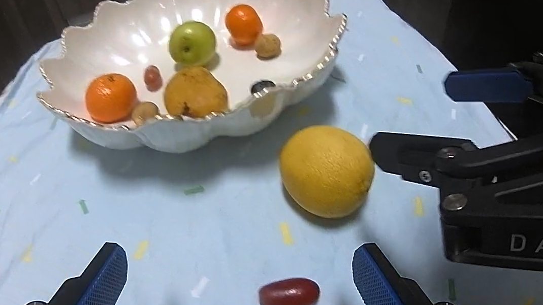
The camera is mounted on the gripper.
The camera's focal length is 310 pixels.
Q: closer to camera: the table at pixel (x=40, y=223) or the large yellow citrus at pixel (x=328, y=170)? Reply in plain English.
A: Of the table at pixel (x=40, y=223) and the large yellow citrus at pixel (x=328, y=170), the lower depth value goes to the large yellow citrus.
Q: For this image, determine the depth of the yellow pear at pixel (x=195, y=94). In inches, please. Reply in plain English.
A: The z-distance from the camera to the yellow pear at pixel (x=195, y=94) is 8.9 inches.
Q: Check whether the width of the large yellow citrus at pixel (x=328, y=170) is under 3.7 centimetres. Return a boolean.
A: false
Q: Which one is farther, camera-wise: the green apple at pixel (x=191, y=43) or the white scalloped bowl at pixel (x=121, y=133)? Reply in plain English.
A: Between the white scalloped bowl at pixel (x=121, y=133) and the green apple at pixel (x=191, y=43), the one that lies farther from the camera is the green apple.
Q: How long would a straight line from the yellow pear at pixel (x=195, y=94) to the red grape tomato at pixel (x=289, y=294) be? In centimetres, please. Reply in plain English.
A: Going straight from the yellow pear at pixel (x=195, y=94) to the red grape tomato at pixel (x=289, y=294) covers 15.2 centimetres.
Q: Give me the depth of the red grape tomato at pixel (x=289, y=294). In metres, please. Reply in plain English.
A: The red grape tomato at pixel (x=289, y=294) appears at a camera distance of 0.154 metres.
